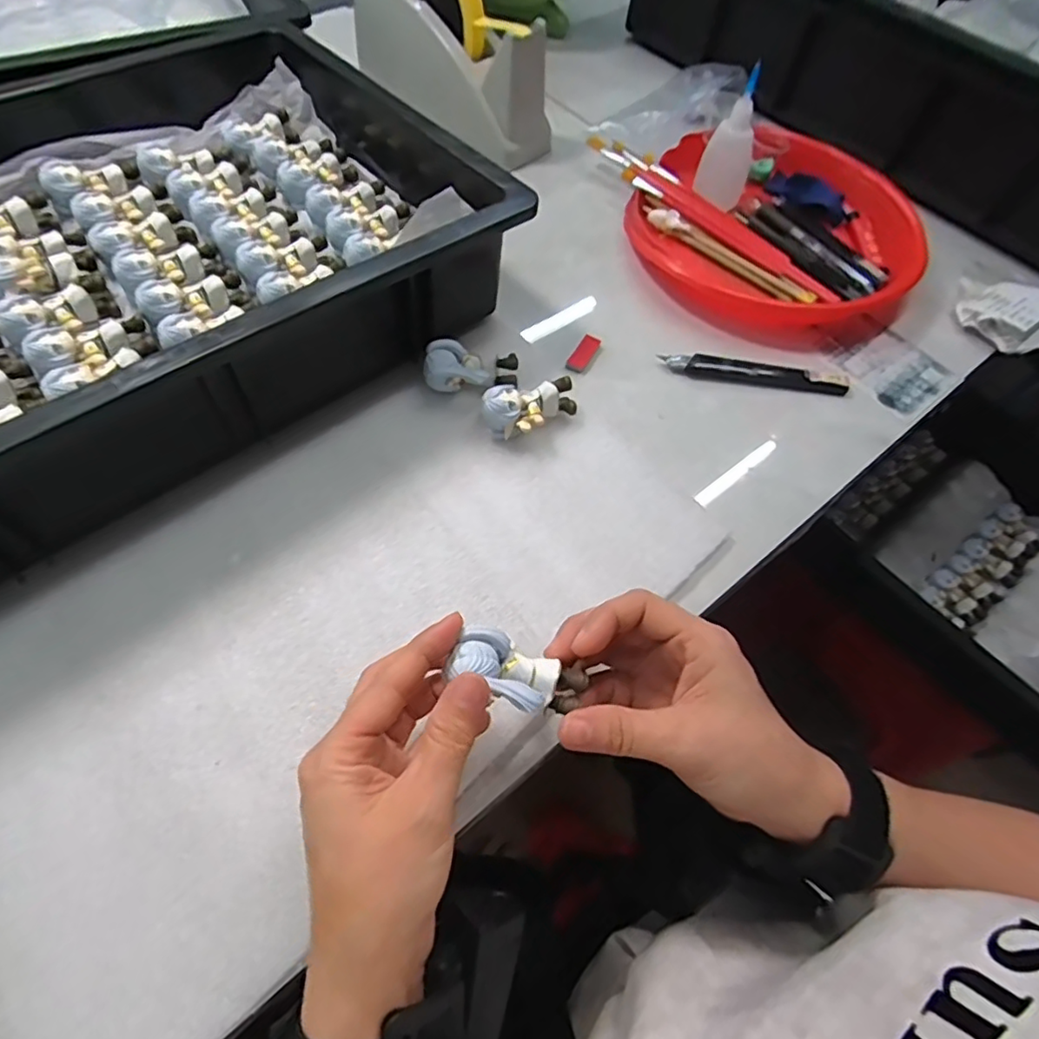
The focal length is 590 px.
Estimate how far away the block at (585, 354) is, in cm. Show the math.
Edge pixels: (596, 337), (571, 371)
Physical span across the line of sight ~ 3.2 cm
Span in pixels = sqrt((596 - 571)**2 + (371 - 337)**2) = 42 px
Depth = focal length * physical span / span in pixels = 590 * 3.2 / 42 = 45.0 cm
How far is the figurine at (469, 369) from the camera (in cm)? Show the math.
Edge pixels: (423, 365), (518, 365)
Physical span across the line of sight ~ 6.4 cm
Span in pixels = 518 - 423 = 95 px
Depth = focal length * physical span / span in pixels = 590 * 6.4 / 95 = 39.7 cm
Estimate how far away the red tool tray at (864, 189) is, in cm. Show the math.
Edge pixels: (660, 158), (909, 296)
Physical span across the line of sight ~ 24.3 cm
Span in pixels = sqrt((909 - 660)**2 + (296 - 158)**2) = 285 px
Depth = focal length * physical span / span in pixels = 590 * 24.3 / 285 = 50.3 cm
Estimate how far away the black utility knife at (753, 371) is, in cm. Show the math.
Edge pixels: (660, 361), (848, 385)
Physical span across the line of sight ~ 14.0 cm
Span in pixels = sqrt((848 - 660)**2 + (385 - 361)**2) = 190 px
Depth = focal length * physical span / span in pixels = 590 * 14.0 / 190 = 43.5 cm
